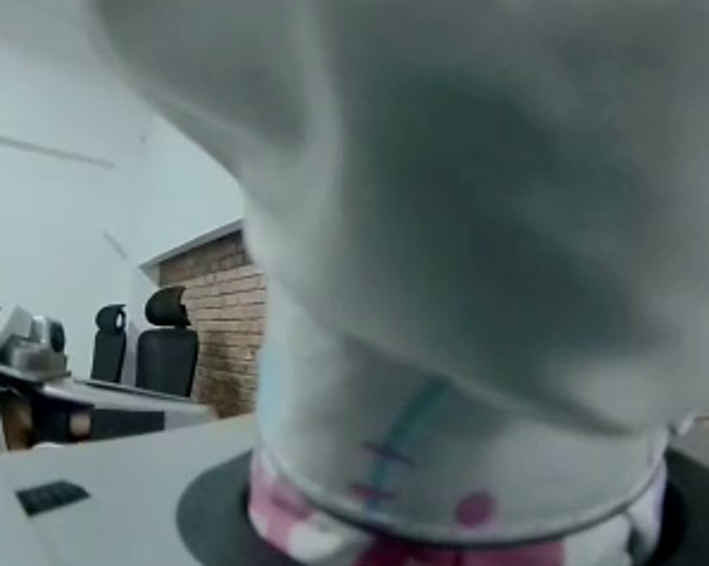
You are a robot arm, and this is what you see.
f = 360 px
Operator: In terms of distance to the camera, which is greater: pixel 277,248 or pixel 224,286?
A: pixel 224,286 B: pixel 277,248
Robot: A
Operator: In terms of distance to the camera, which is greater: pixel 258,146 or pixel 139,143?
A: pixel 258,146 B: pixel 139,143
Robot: B
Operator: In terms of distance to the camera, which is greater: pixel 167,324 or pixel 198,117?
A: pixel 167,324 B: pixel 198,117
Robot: A
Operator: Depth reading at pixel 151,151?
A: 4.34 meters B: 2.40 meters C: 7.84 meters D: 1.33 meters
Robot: B
